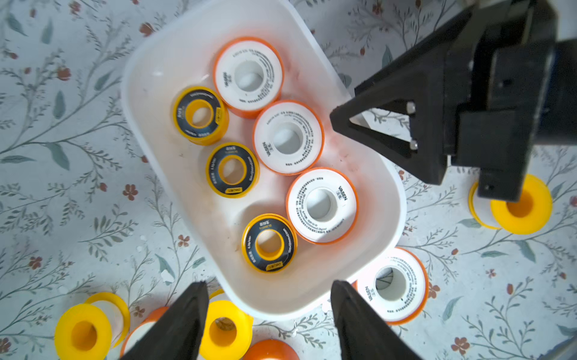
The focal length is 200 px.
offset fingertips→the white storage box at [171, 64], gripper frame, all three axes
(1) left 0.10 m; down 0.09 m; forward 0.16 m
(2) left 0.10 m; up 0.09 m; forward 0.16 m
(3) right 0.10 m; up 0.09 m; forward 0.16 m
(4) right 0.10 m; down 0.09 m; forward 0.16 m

2

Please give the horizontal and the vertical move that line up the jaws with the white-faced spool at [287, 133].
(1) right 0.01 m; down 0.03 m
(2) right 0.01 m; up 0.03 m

2

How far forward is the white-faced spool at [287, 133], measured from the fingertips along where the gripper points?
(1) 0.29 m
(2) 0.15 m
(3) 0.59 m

2

